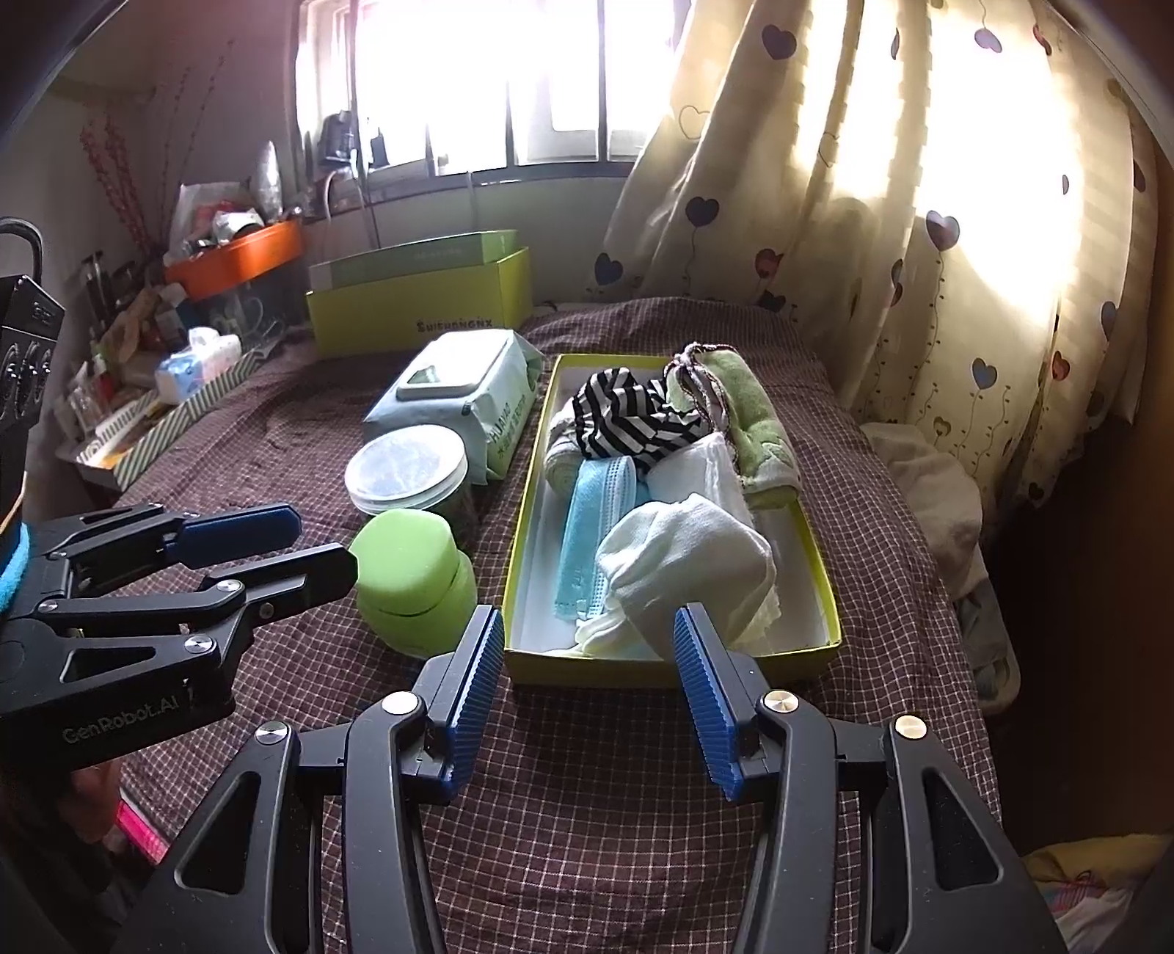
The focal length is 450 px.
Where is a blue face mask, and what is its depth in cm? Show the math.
Location: (605, 488)
Edge pixels: (575, 620), (614, 457)
Span in the image = sqrt((614 - 575)^2 + (620 - 457)^2) = 168 px
Real span: about 8.3 cm
Depth = focal length * real span / span in the image = 450 * 8.3 / 168 = 22.2 cm
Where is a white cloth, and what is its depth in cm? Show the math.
Location: (666, 558)
Edge pixels: (604, 574), (774, 579)
Span in the image = sqrt((774 - 604)^2 + (579 - 574)^2) = 170 px
Real span: about 6.7 cm
Depth = focal length * real span / span in the image = 450 * 6.7 / 170 = 17.7 cm
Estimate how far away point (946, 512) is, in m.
0.450
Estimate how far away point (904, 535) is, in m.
0.253
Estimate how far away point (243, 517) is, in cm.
13.9
